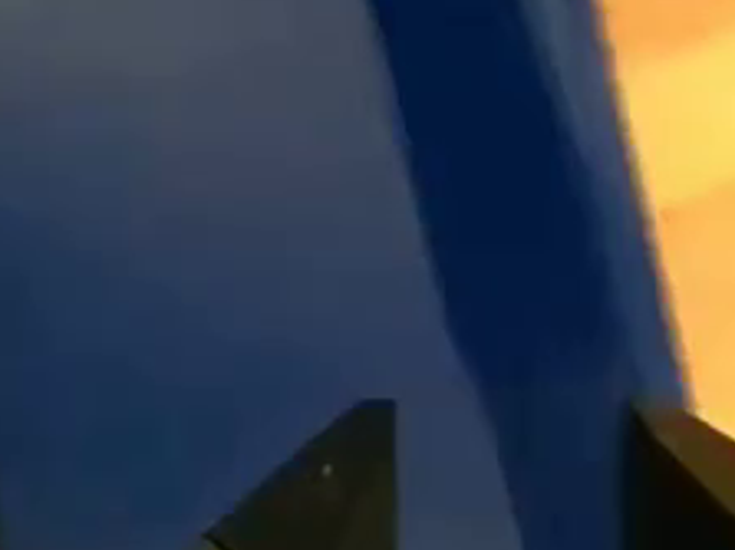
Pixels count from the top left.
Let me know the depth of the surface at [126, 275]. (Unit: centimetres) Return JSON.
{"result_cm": 14.3}
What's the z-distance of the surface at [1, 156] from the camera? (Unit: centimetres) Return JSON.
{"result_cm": 13.7}
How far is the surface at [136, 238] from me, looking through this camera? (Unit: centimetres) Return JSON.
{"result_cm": 14.4}
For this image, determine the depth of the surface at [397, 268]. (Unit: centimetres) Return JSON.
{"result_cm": 15.5}
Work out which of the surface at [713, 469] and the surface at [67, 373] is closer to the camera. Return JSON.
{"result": "surface at [713, 469]"}
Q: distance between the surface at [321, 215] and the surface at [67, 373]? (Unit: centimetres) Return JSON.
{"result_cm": 4.1}
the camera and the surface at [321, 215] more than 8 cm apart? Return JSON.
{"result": true}
